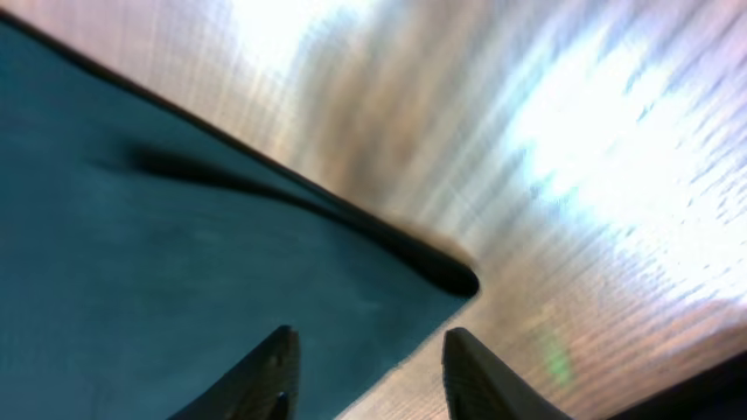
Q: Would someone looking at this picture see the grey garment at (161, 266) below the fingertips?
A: no
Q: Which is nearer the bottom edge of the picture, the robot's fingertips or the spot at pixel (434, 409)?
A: the spot at pixel (434, 409)
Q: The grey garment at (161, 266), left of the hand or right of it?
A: left
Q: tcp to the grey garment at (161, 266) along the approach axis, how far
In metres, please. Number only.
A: 0.059
